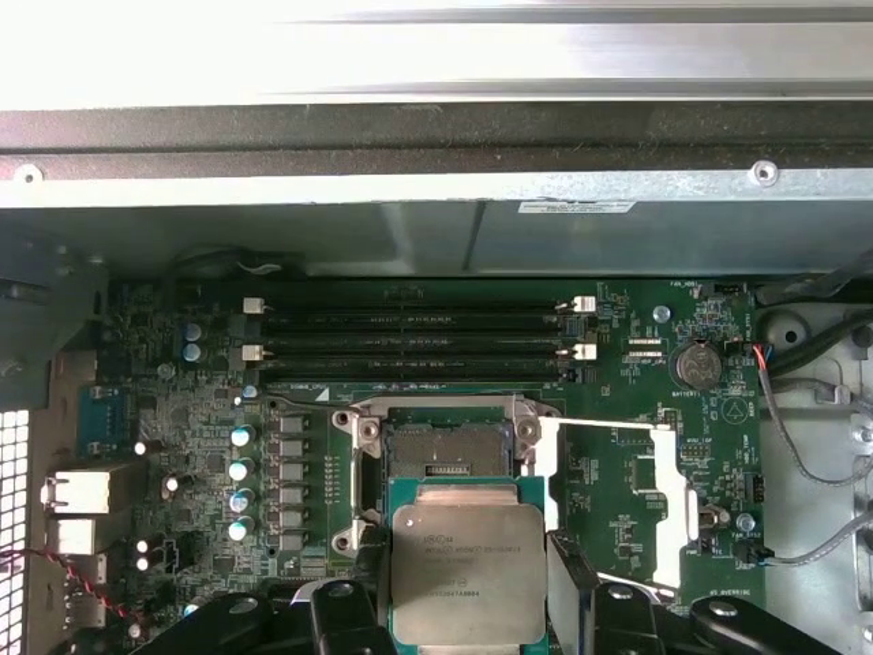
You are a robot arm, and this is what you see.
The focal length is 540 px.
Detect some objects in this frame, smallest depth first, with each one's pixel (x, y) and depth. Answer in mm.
- metal CPU socket: [468, 561]; 145 mm
- red and black wire: [72, 572]; 221 mm
- gray cable: [771, 403]; 225 mm
- cylindrical capacitor: [146, 545]; 231 mm
- cylindrical capacitor: [173, 482]; 232 mm
- cylindrical capacitor: [156, 557]; 233 mm
- cylindrical capacitor: [142, 448]; 233 mm
- cylindrical capacitor: [239, 530]; 235 mm
- cylindrical capacitor: [242, 500]; 235 mm
- cylindrical capacitor: [239, 470]; 236 mm
- cylindrical capacitor: [243, 435]; 237 mm
- cylindrical capacitor: [191, 352]; 240 mm
- cylindrical capacitor: [193, 332]; 243 mm
- black RAM slot: [345, 344]; 246 mm
- green motherboard: [233, 389]; 247 mm
- black RAM slot: [338, 321]; 248 mm
- gray cable: [782, 384]; 259 mm

